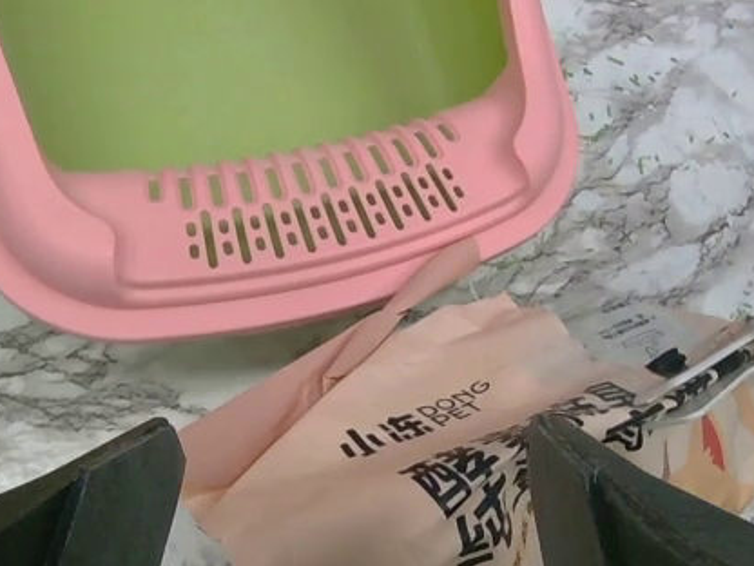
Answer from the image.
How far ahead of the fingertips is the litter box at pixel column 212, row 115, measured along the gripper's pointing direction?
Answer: 263mm in the pointing direction.
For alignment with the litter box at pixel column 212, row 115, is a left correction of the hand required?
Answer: Yes.
